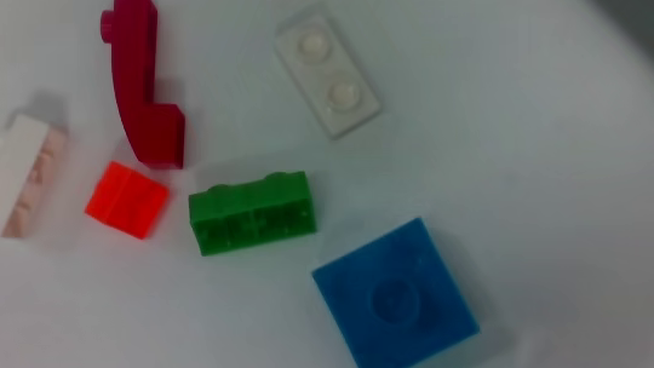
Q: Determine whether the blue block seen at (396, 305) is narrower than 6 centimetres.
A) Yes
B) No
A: A
